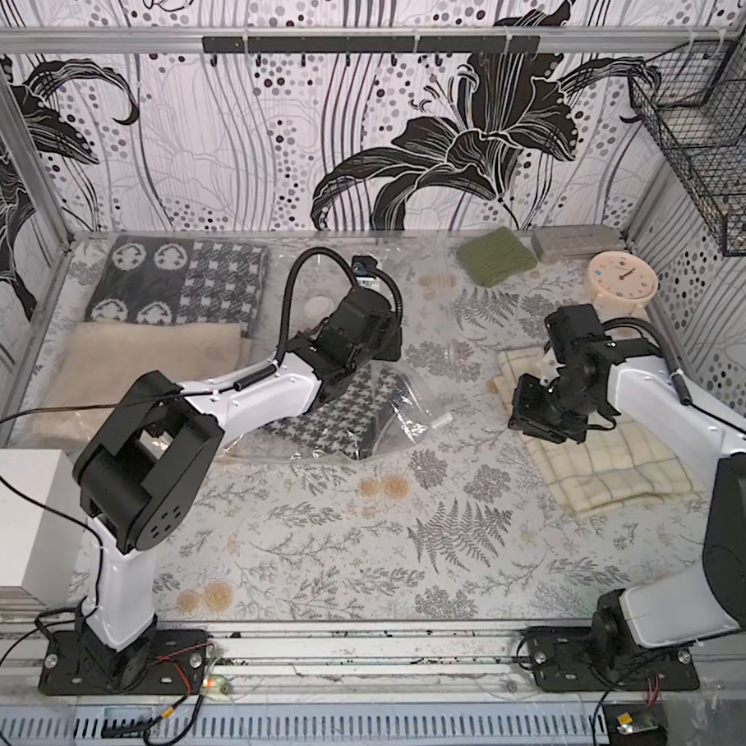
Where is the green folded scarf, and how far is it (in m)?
(490, 257), 1.149 m
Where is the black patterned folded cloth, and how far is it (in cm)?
(137, 280), 113.4 cm
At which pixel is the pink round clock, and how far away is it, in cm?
(619, 275), 112.8 cm
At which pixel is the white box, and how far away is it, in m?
(12, 528), 0.724 m
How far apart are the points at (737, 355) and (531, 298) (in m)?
0.332
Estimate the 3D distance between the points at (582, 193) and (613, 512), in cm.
63.0
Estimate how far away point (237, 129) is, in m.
1.088
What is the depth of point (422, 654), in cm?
76.5
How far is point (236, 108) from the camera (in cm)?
105.9
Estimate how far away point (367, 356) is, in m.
0.778
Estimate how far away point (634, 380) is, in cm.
60.7
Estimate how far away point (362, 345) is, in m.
0.735
